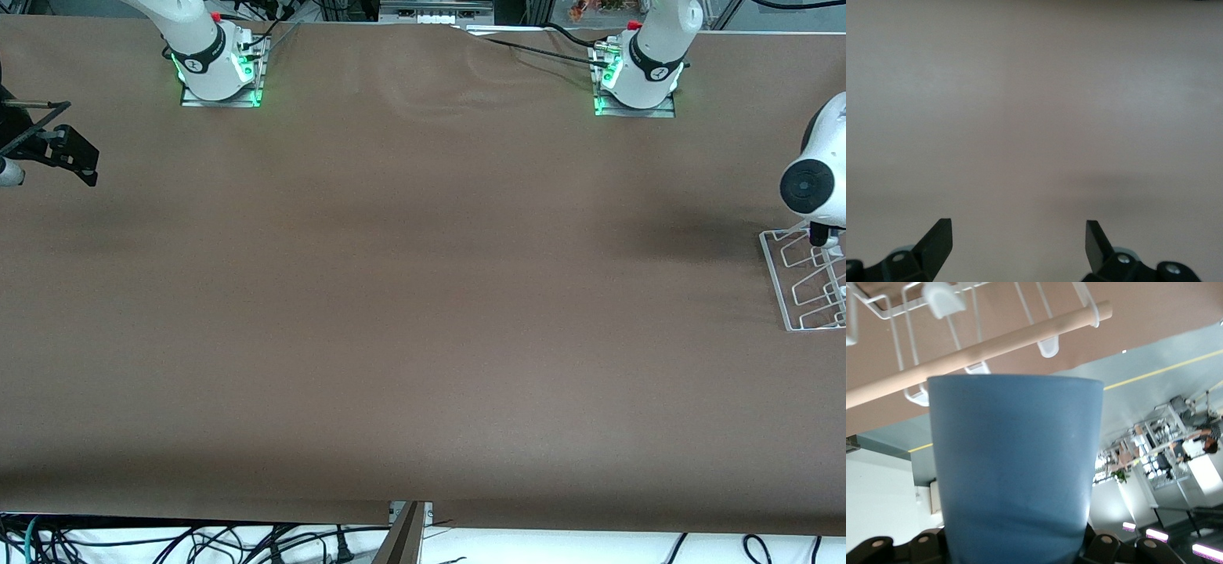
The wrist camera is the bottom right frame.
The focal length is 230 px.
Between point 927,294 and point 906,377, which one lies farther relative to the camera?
point 906,377

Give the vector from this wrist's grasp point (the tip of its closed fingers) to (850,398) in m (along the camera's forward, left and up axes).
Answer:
(0.014, 0.136, 0.084)

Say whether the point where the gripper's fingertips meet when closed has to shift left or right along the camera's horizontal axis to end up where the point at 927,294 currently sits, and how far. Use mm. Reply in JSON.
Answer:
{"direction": "left", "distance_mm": 57}

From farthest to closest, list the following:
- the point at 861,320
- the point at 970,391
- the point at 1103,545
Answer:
the point at 861,320, the point at 1103,545, the point at 970,391

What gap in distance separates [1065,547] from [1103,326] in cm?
47.3

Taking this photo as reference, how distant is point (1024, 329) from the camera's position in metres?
0.180

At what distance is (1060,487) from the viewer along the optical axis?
8.6cm

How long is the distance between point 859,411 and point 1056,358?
17.24 inches

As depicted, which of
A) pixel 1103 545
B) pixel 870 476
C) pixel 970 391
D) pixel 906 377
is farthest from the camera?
pixel 870 476

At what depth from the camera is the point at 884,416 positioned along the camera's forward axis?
1.703ft

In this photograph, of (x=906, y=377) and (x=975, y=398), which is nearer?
(x=975, y=398)

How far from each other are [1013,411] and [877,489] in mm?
2549

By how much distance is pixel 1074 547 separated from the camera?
3.94 inches

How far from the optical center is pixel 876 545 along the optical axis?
10.3cm

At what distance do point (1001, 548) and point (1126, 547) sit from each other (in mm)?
61

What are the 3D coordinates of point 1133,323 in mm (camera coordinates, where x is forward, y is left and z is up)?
(499, -213, 224)

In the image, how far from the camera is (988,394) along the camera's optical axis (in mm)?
71

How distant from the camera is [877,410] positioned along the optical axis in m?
0.488

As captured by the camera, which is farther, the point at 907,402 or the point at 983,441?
the point at 907,402

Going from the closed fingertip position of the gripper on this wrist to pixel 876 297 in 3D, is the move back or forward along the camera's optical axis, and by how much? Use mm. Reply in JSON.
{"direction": "forward", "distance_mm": 109}

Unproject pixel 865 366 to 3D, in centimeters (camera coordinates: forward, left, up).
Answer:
(37.0, 27.9, 9.6)

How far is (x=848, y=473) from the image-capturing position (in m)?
1.802

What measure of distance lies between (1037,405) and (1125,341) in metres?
0.561

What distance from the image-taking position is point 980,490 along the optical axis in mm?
82

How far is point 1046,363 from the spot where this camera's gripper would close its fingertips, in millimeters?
423

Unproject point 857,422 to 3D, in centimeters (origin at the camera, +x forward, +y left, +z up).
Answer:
(50.3, 39.6, 0.8)
